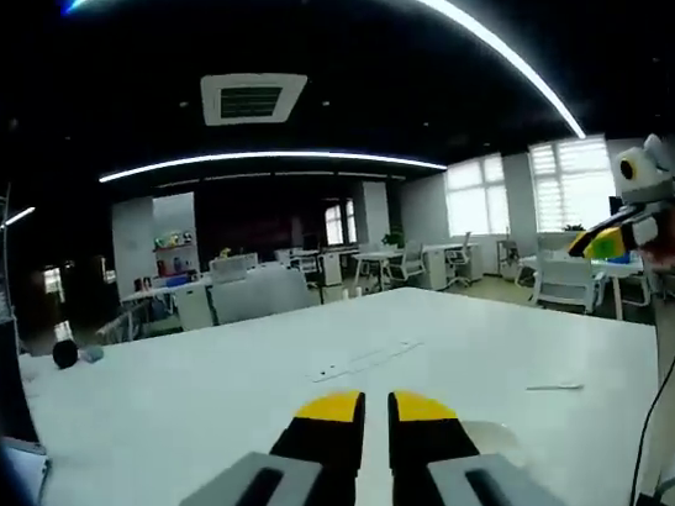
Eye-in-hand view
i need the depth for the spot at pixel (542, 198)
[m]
3.46 m
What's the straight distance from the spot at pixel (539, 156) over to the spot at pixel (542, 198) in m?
0.78 m
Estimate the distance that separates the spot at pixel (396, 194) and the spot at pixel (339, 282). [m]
2.73 m
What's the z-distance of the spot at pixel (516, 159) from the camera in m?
3.86 m
